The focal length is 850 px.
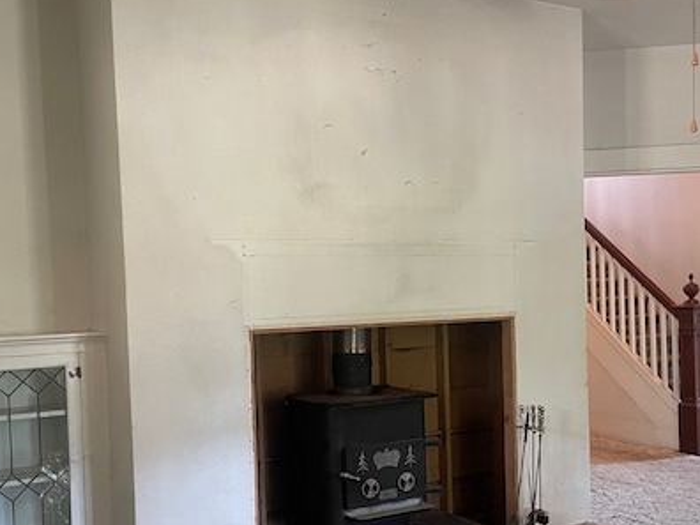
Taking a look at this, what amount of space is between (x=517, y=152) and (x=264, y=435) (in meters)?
1.80

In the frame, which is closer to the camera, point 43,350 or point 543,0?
point 43,350

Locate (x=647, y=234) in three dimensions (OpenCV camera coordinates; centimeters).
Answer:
(281, -27, 789)

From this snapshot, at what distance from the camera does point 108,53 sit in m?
3.28

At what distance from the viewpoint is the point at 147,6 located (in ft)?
10.8

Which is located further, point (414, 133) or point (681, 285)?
point (681, 285)

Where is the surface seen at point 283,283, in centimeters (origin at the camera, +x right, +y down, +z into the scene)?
(-26, 9, 345)

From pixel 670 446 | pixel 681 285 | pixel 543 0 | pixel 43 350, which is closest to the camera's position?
pixel 43 350

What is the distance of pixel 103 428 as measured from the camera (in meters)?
3.45

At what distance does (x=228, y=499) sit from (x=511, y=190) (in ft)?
6.24

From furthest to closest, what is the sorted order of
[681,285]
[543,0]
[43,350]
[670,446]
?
[681,285]
[670,446]
[543,0]
[43,350]

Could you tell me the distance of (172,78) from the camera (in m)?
3.30

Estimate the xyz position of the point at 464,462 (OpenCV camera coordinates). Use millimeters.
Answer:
(607, 1066, 4467)

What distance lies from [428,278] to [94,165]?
1449 mm

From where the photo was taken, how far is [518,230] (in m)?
4.04

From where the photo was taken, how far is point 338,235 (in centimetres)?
357

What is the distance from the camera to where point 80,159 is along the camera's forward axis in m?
3.68

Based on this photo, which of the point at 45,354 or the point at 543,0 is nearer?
the point at 45,354

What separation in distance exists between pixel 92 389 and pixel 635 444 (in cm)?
464

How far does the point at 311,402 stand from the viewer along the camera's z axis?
12.0 ft

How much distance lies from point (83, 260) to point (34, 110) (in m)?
0.63

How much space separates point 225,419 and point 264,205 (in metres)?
0.85

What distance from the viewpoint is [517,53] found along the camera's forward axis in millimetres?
4064
